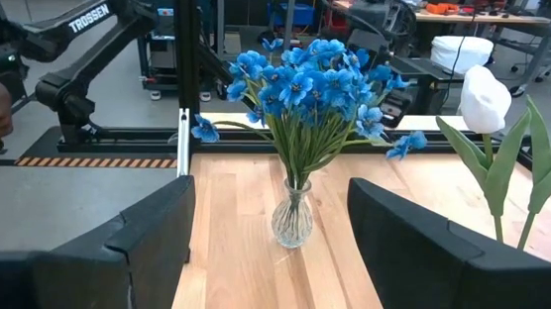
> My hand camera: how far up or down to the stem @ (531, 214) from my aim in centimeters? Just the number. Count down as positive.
11.8
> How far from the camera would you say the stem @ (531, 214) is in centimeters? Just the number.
29.3
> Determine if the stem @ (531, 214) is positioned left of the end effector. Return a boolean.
False
